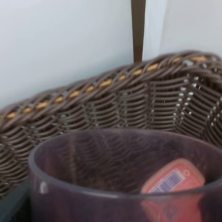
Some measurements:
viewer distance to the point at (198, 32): 27.0 cm.
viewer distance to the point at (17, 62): 26.0 cm.
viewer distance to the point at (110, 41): 28.1 cm.
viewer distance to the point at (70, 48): 26.9 cm.
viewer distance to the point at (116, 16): 26.6 cm.
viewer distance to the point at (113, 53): 29.2 cm.
